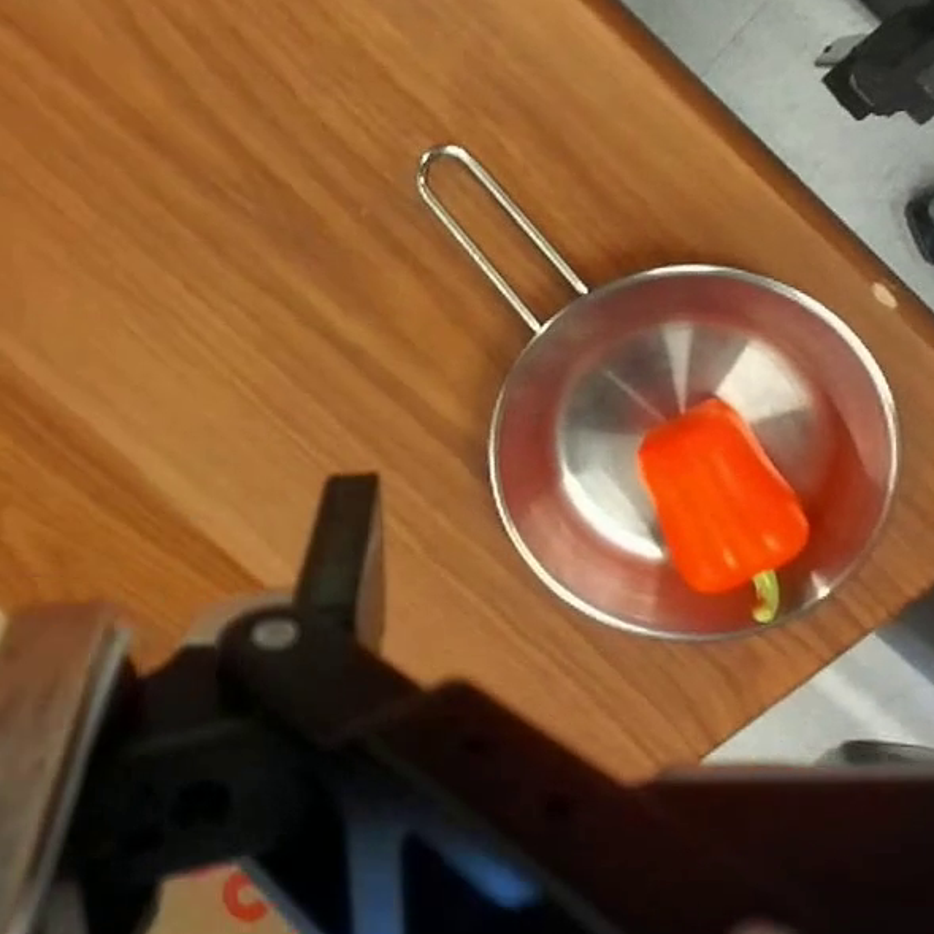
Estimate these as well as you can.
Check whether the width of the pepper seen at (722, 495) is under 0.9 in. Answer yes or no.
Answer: No
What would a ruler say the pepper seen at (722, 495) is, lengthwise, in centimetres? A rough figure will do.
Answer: 7 cm
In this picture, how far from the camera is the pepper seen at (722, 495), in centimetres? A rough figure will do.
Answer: 39 cm
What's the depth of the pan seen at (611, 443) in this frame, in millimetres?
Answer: 423 mm
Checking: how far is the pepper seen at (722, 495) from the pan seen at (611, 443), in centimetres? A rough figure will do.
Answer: 5 cm
